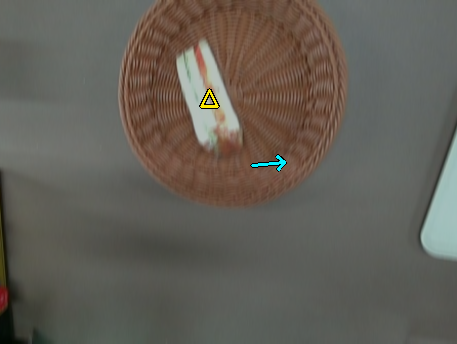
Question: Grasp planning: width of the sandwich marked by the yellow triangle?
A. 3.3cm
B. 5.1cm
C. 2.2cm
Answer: B. 5.1cm

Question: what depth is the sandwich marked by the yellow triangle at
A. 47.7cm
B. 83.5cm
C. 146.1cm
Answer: A. 47.7cm

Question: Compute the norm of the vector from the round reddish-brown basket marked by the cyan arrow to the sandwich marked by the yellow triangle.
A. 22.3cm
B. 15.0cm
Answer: B. 15.0cm

